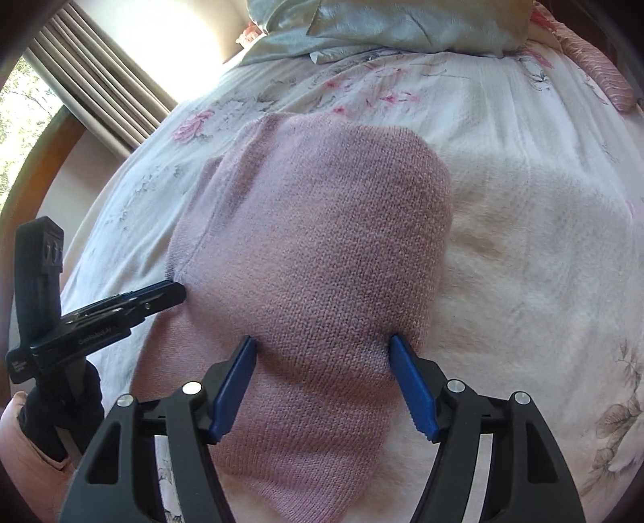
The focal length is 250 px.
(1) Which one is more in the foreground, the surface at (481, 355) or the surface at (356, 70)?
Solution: The surface at (481, 355)
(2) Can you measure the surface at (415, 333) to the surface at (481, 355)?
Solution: 62 mm
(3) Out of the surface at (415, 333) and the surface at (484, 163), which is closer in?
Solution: The surface at (415, 333)
